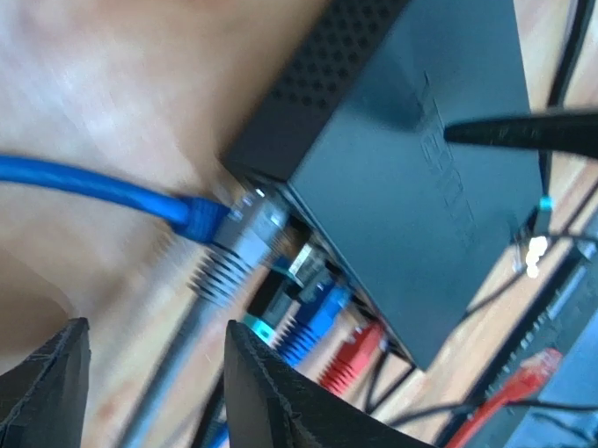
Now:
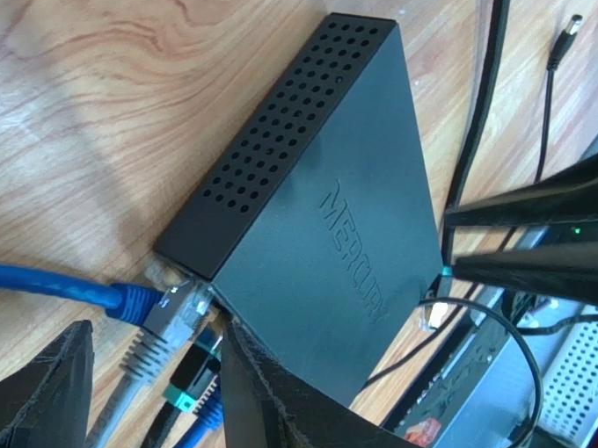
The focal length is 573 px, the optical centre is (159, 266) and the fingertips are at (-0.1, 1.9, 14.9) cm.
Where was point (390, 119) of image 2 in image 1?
[481, 9]
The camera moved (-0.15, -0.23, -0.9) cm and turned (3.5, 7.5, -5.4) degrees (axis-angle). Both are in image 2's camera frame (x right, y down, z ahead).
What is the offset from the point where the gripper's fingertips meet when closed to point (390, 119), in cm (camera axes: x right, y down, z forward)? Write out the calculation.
Same point in image 1: (481, 9)
Lens distortion: too large to triangulate
Depth ~ 19.1 cm
Right of the camera = (x - centre x) * depth / focal length = (390 - 159) * 19.1 / 573 = 7.7 cm
Down from the camera = (y - centre y) * depth / focal length = (119 - 266) * 19.1 / 573 = -4.9 cm
From the fingertips = (right, down, depth) - fingertips = (7.7, -4.9, 19.1) - (-0.1, 1.9, 14.9) = (7.8, -6.8, 4.2) cm
Would closing now pinch that exact spot? no
